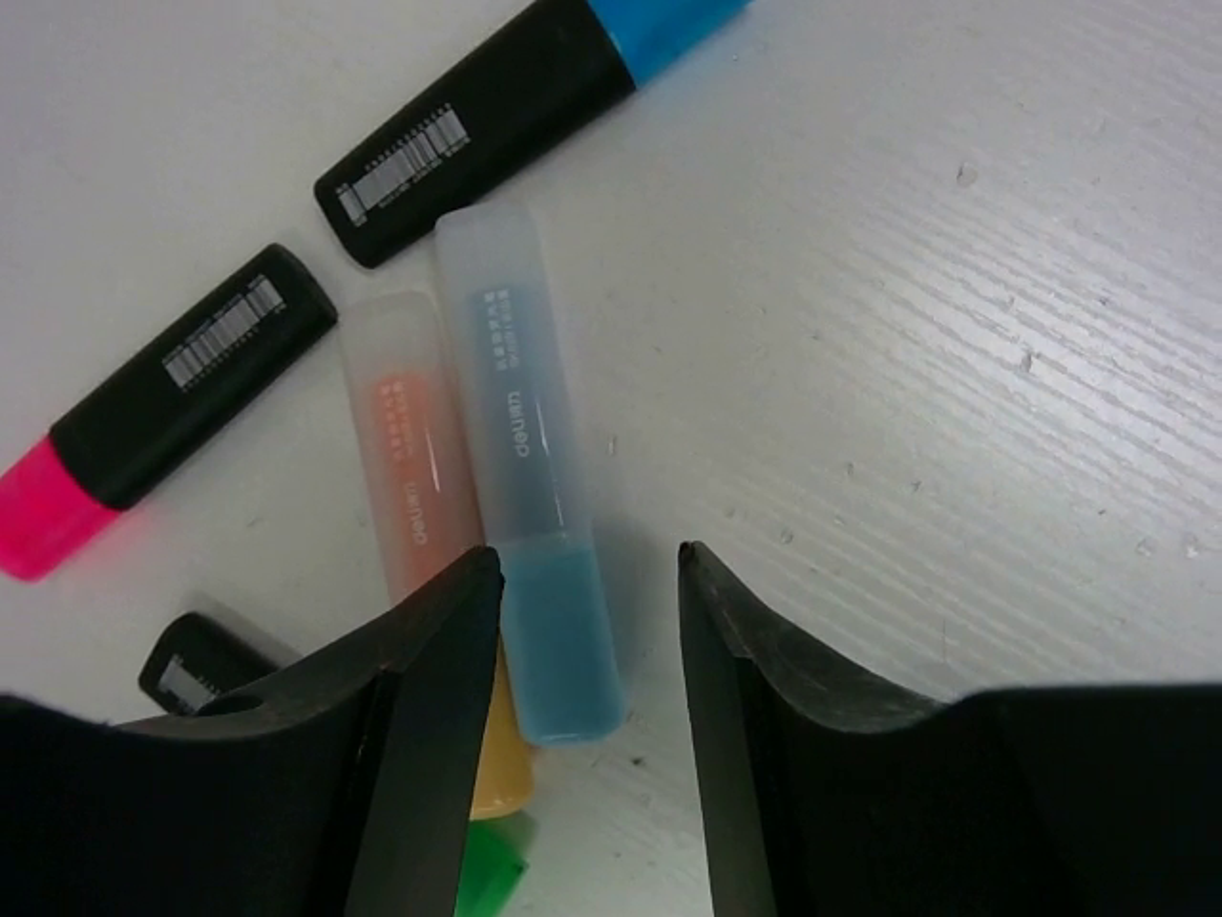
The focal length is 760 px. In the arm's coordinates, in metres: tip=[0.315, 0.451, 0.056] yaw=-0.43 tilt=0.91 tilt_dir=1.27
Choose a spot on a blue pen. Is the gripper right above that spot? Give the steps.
Blue pen: at (524, 476)
Going straight down, the gripper lands at: (601, 554)
Error right in the picture ≈ -0.016 m
Error up in the picture ≈ 0.017 m
Picture right, in the arm's axes = (cos(yaw), sin(yaw)) = (cos(-0.43), sin(-0.43)) = (0.909, -0.417)
Picture up, in the arm's axes = (-sin(yaw), cos(yaw)) = (0.417, 0.909)
Move = error right × picture right + error up × picture up = -0.016 × (0.909, -0.417) + 0.017 × (0.417, 0.909) = (-0.007, 0.022) m
Goal = tip + move = (0.315, 0.451) + (-0.007, 0.022) = (0.308, 0.473) m
Length of the move = √((-0.007)² + 0.022²) = 0.023 m
Lined up (within 0.02 m)? 0.023 ≥ 0.02, so no
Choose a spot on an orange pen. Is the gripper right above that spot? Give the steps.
Orange pen: at (405, 459)
Going straight down, the gripper lands at: (601, 554)
Error right in the picture ≈ -0.044 m
Error up in the picture ≈ 0.021 m
Picture right, in the arm's axes = (cos(yaw), sin(yaw)) = (cos(-0.43), sin(-0.43)) = (0.909, -0.417)
Picture up, in the arm's axes = (-sin(yaw), cos(yaw)) = (0.417, 0.909)
Move = error right × picture right + error up × picture up = -0.044 × (0.909, -0.417) + 0.021 × (0.417, 0.909) = (-0.031, 0.037) m
Goal = tip + move = (0.315, 0.451) + (-0.031, 0.037) = (0.284, 0.488) m
Length of the move = √((-0.031)² + 0.037²) = 0.048 m
Lined up (within 0.02 m)? 0.048 ≥ 0.02, so no
